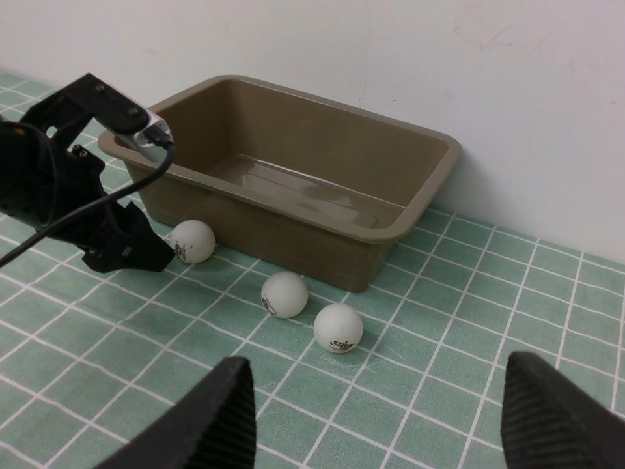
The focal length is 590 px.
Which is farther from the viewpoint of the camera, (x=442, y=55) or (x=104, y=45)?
(x=104, y=45)

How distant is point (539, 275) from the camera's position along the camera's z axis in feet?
1.88

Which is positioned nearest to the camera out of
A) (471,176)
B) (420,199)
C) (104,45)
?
(420,199)

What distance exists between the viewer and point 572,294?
1.812 feet

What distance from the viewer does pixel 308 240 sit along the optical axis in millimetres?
513

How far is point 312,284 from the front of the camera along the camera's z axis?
549 mm

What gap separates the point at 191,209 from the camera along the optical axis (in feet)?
1.86

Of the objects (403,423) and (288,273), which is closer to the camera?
(403,423)

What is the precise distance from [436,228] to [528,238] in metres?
0.10

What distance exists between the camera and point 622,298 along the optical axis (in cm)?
55.0

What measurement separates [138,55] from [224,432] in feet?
2.39

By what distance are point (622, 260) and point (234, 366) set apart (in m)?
0.59

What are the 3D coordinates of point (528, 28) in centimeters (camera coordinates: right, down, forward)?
(18.8, -18.0, 50.6)

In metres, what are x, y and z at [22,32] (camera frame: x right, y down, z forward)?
(-0.385, -0.269, 0.831)

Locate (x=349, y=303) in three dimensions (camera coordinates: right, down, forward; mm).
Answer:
(34, 62, 528)

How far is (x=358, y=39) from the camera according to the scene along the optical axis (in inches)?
23.24

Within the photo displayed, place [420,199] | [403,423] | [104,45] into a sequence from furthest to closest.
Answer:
[104,45] → [420,199] → [403,423]

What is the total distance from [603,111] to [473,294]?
0.20 meters

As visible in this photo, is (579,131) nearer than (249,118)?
Yes

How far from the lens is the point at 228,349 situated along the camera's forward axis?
478mm

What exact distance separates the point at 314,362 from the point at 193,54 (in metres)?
0.42

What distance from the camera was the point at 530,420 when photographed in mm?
99

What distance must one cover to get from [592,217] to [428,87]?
0.698 feet
